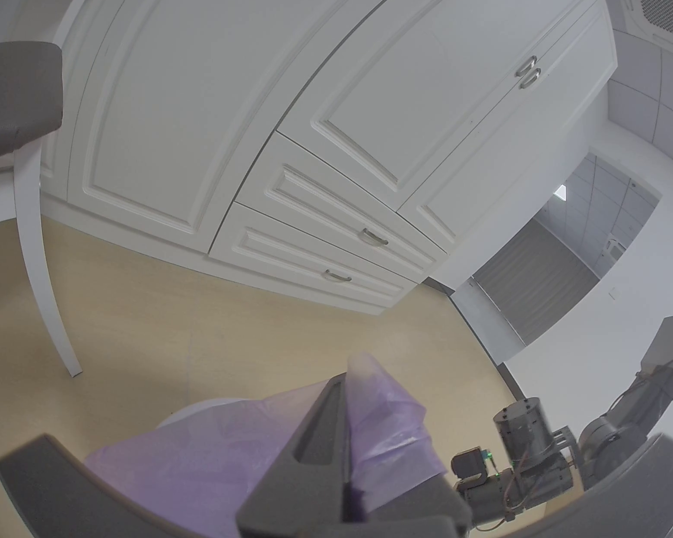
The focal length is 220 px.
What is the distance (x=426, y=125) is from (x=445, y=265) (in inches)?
67.08

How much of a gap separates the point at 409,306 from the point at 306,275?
3.068ft

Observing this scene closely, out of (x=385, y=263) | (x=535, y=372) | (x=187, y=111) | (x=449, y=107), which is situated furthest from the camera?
(x=535, y=372)

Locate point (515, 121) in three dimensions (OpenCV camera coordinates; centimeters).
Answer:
(54.8, -45.8, 48.3)

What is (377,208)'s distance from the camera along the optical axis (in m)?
0.602

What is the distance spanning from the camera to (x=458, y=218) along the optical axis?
28.43 inches

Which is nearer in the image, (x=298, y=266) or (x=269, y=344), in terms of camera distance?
(x=269, y=344)

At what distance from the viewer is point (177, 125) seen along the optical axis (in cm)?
32.7

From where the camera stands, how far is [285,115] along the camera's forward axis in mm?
380

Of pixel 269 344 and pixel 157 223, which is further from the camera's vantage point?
pixel 269 344

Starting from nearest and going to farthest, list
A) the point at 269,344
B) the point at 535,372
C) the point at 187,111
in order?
the point at 187,111, the point at 269,344, the point at 535,372

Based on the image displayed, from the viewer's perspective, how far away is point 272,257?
0.628 m

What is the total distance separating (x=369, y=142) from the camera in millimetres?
464

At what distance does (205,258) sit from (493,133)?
35.67 inches

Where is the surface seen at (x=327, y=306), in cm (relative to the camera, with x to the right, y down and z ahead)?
(-3.7, 14.9, 87.7)

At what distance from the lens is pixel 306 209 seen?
21.41 inches

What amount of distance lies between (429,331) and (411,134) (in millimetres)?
1210

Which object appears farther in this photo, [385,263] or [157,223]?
[385,263]

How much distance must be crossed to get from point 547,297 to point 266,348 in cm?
667.9

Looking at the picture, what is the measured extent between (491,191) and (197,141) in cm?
88.8

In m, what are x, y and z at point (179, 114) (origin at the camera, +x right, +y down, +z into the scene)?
(-0.299, -0.283, 0.315)

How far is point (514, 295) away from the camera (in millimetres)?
4814

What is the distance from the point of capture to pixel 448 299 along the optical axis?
7.413 ft
